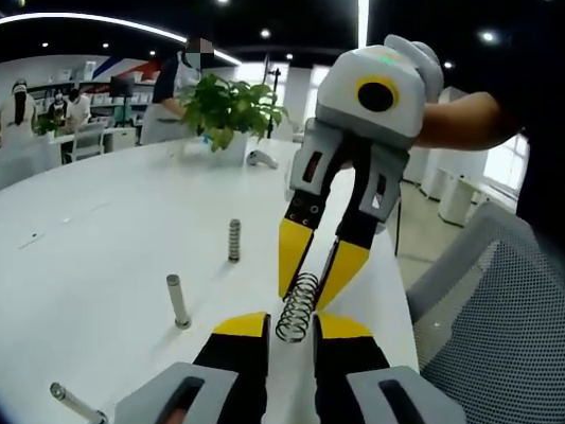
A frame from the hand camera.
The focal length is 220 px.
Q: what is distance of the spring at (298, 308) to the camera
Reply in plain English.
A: 4.9 inches.
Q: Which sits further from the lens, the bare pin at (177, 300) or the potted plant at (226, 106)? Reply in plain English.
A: The more distant is the potted plant.
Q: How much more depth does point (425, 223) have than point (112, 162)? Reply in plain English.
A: That's about 84.7 inches.
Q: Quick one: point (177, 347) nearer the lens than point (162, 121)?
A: Yes
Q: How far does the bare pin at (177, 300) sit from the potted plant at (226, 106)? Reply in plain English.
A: Around 25.7 inches, point to point.
